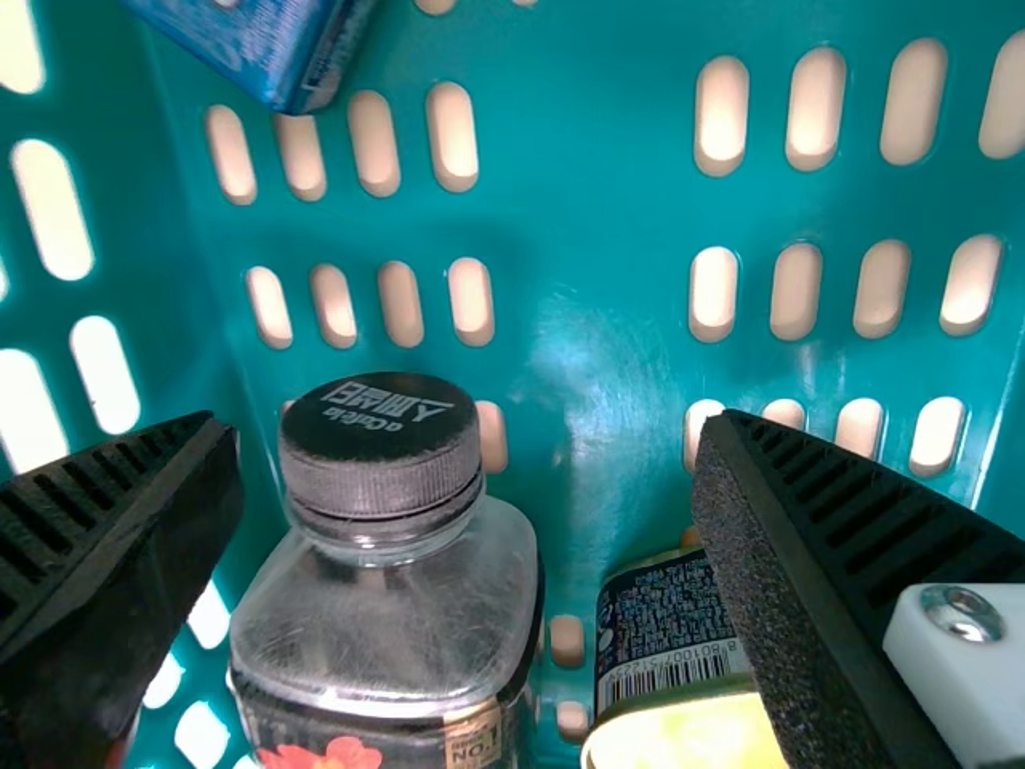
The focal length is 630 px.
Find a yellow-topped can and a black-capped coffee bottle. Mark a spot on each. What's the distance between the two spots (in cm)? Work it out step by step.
Yellow-topped can: pixel (679, 680), depth ~ 13.0 cm
Black-capped coffee bottle: pixel (386, 603), depth ~ 12.3 cm
Offset across the image ~ 6.3 cm
Depth offset = 13.0 - 12.3 = 0.7 cm
Total distance = sqrt(offset across the image**2 + depth offset**2) = sqrt(6.3**2 + 0.7**2) = 6.3 cm
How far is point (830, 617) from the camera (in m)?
0.070
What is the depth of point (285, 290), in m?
0.156
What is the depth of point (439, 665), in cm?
11.7
